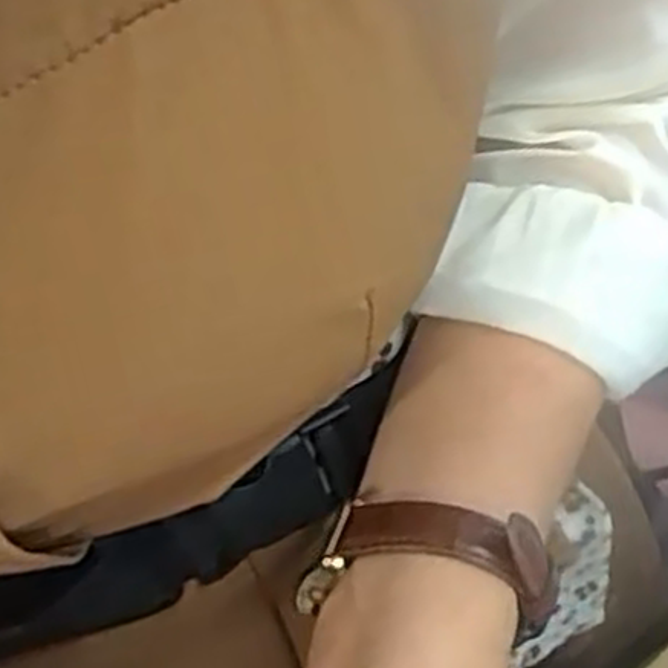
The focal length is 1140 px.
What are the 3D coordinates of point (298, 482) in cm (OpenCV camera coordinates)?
(-0.9, 4.2, 32.8)

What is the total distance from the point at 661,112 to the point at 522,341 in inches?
3.45

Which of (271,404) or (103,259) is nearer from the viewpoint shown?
(103,259)

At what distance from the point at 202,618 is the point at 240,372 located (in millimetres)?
138

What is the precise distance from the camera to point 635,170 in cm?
31.3

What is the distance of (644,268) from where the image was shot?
304mm

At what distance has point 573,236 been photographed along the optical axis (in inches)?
11.64

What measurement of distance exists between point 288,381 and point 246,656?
5.79 inches

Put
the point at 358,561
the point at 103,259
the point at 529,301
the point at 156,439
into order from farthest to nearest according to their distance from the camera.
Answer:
the point at 529,301 → the point at 358,561 → the point at 156,439 → the point at 103,259

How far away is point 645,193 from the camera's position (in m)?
0.312

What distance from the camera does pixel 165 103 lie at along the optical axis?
18.7 cm

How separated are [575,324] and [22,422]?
5.86 inches

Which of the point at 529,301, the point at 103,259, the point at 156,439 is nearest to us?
the point at 103,259

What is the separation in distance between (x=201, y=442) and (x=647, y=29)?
0.169 metres

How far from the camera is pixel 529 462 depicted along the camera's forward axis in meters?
0.270

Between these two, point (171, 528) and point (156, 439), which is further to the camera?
point (171, 528)

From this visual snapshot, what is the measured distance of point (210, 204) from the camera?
0.197 m

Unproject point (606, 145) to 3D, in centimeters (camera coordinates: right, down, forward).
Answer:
(7.6, -5.3, 31.2)

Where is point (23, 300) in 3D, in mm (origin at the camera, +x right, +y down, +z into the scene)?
(-49, -5, 194)

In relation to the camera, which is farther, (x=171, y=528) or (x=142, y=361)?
(x=171, y=528)

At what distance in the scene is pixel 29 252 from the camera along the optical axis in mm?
190

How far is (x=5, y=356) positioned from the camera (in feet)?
0.648
